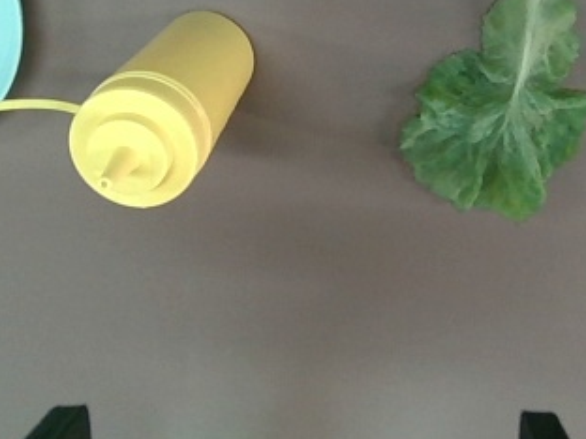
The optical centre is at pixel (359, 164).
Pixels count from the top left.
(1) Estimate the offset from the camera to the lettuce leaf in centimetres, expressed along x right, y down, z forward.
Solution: (9.2, -2.8, 48.0)
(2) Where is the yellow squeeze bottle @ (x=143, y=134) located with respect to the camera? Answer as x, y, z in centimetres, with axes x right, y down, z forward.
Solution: (-9.8, -1.4, 32.8)
